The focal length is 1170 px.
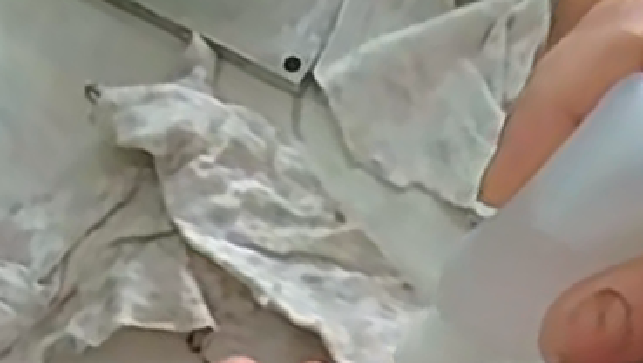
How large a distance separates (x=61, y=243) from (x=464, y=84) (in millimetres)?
135

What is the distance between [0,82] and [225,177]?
9.0 centimetres

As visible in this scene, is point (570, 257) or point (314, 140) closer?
point (570, 257)

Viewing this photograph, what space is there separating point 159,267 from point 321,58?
0.087 meters

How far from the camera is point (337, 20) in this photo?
0.382m

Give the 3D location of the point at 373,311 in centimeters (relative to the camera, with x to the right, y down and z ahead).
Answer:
(1.4, 3.6, 33.0)

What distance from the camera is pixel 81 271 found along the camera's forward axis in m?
0.352

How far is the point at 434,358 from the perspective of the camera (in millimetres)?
252

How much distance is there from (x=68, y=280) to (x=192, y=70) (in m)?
0.079

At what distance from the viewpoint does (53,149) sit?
1.237 ft

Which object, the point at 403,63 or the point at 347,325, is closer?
the point at 347,325

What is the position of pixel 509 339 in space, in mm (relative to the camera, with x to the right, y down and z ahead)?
(38, 32, 240)

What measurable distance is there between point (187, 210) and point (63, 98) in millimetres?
67

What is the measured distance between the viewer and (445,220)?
360 mm

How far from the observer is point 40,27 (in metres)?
0.395

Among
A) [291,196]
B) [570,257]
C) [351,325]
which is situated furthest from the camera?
[291,196]

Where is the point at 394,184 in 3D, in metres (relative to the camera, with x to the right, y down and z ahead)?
(0.023, 0.001, 0.367)

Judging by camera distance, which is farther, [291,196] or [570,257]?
[291,196]

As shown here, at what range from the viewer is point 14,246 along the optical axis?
0.352 meters

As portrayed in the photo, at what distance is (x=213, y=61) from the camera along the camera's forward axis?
38.3 centimetres

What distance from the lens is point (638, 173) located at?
0.224 m

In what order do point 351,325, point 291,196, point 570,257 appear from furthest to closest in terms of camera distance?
point 291,196
point 351,325
point 570,257
